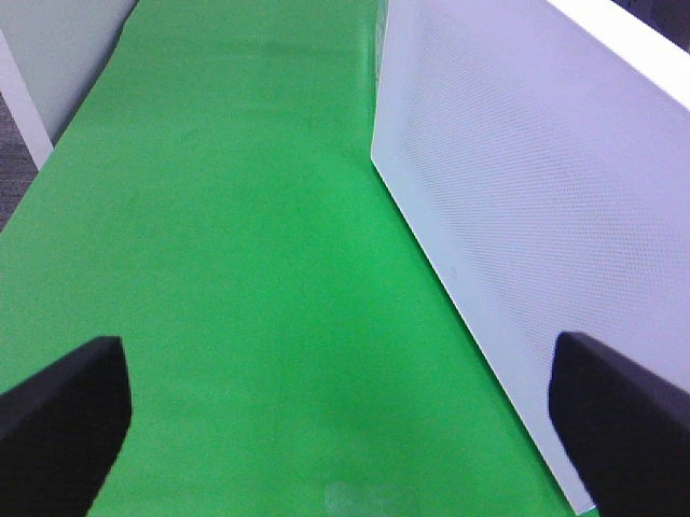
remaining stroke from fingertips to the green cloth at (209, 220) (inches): 14.7
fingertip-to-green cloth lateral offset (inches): left by 4.7
